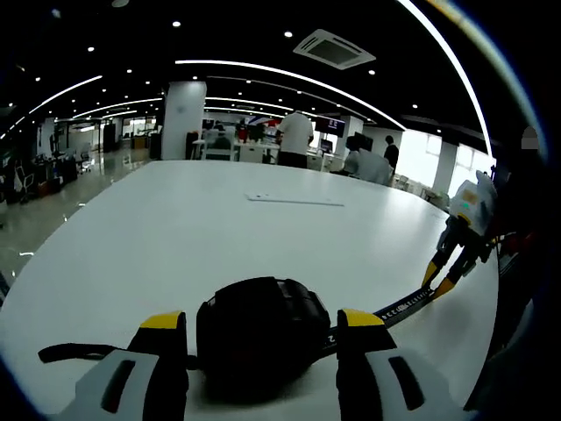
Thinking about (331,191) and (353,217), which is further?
(331,191)

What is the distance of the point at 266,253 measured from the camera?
260mm

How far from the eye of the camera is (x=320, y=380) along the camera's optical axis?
10.8 centimetres

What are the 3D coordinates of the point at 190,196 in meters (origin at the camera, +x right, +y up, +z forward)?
(-0.193, 0.062, 0.412)

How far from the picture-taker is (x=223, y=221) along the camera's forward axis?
325 mm

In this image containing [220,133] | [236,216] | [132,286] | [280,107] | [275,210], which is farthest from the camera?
[280,107]

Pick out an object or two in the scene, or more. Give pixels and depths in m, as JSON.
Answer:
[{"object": "black tape measure case", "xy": [264, 331], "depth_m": 0.072}]

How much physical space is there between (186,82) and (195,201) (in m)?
5.515

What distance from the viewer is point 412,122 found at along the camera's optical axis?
405.3 centimetres

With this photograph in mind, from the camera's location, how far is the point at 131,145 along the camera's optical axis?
13.577ft

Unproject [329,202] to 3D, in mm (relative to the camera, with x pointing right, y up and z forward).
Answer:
(164, 59, 512)

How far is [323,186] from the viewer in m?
0.667

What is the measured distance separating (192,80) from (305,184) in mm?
5403

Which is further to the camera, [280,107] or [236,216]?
[280,107]

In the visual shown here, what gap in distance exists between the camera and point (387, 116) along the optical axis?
4.219 m

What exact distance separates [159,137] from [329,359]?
6.024 metres

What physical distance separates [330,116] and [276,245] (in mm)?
6907

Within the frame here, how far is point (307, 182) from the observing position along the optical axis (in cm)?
67.3
